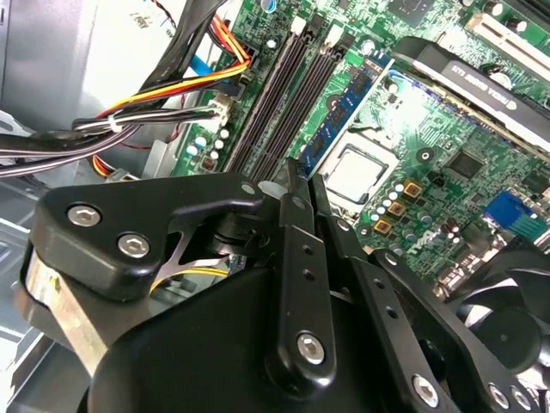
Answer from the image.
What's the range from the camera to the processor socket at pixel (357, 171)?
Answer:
Depth: 9.6 inches.
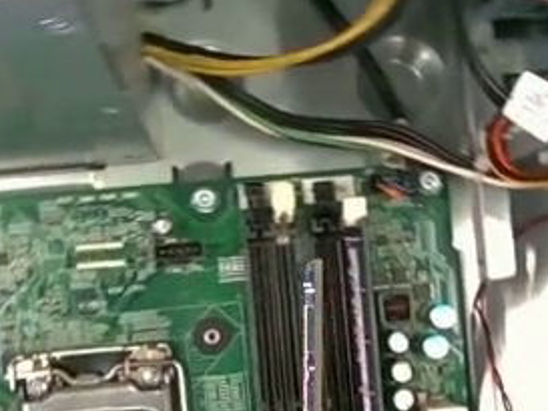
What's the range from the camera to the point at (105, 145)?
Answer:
Depth: 9.1 inches.
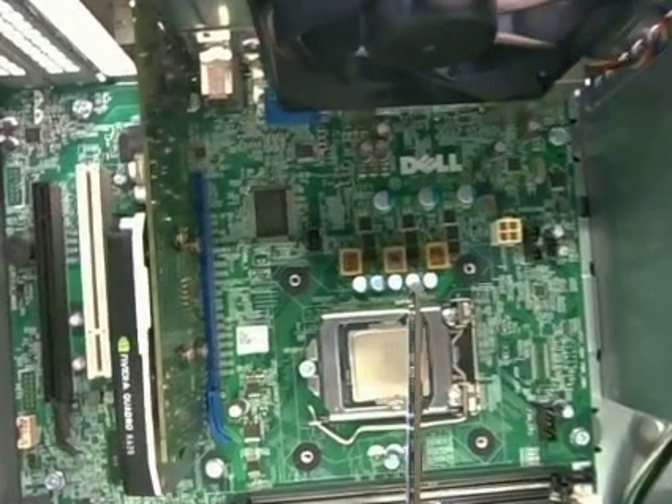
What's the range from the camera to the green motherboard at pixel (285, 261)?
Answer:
Depth: 10.6 inches.
